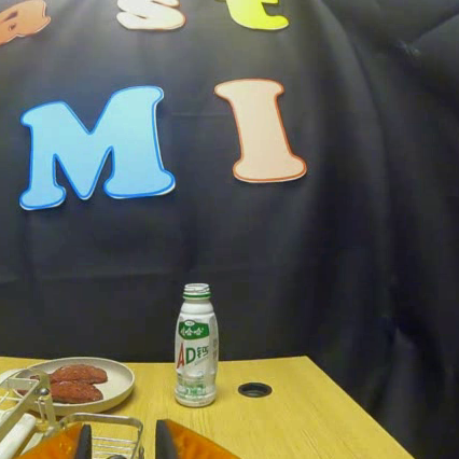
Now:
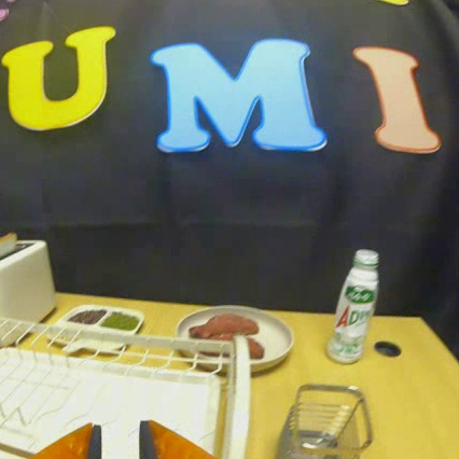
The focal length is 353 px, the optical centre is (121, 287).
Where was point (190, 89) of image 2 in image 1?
[50, 147]
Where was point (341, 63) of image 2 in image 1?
[200, 101]
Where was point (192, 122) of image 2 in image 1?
[50, 179]
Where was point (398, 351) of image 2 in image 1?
[267, 391]
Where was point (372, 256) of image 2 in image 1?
[201, 288]
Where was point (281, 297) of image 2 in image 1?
[139, 348]
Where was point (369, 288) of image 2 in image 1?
[201, 321]
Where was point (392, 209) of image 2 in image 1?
[256, 244]
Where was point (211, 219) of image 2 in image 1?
[65, 271]
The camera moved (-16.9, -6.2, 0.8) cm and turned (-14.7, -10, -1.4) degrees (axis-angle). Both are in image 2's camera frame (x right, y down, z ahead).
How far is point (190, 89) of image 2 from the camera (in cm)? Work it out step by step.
In image 1: (50, 147)
Lens distortion: too large to triangulate
Depth by eye ≈ 59.3 cm
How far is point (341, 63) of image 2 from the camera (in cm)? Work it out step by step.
In image 1: (200, 101)
Lens distortion: too large to triangulate
Depth by eye ≈ 45.7 cm
